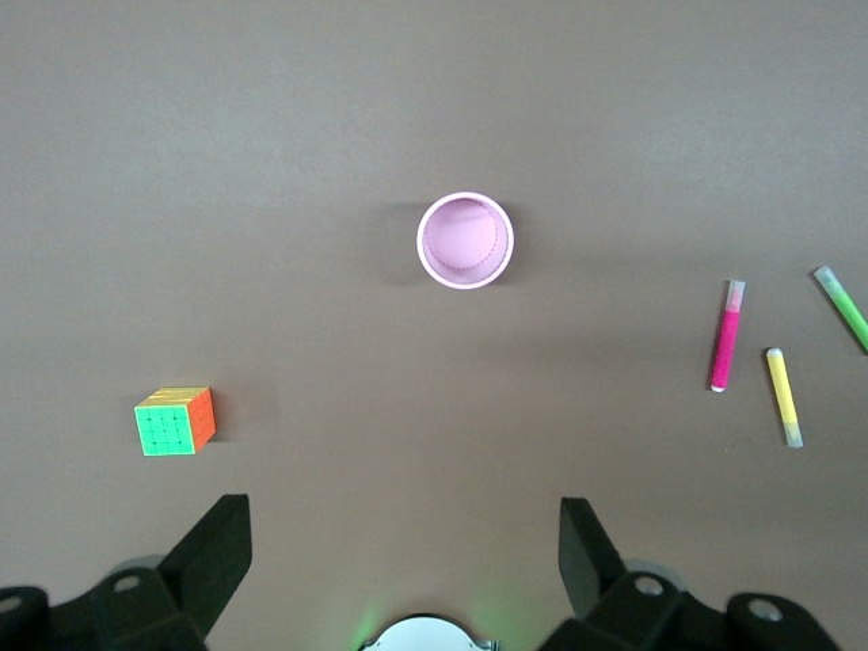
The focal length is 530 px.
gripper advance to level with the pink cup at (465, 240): 41 cm
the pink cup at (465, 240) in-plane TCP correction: 4 cm to the right, 12 cm up
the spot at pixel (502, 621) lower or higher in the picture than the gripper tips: lower
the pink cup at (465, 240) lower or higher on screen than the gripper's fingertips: higher
